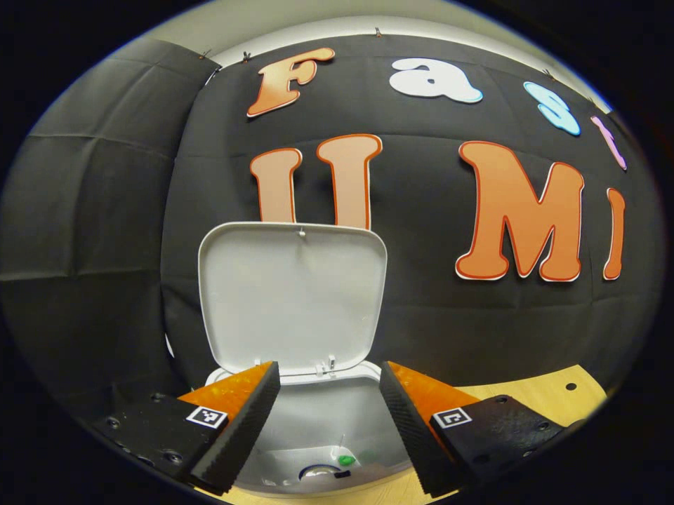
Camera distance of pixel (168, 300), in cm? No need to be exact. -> Maybe 60 centimeters.
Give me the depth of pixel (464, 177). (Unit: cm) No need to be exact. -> It's about 40 centimeters away.
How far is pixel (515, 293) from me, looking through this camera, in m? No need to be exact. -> Looks like 0.38 meters.
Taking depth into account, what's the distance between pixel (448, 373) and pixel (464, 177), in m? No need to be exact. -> Just about 0.53 meters.
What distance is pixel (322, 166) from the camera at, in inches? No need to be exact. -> The depth is 20 inches.
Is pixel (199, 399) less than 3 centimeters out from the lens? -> no
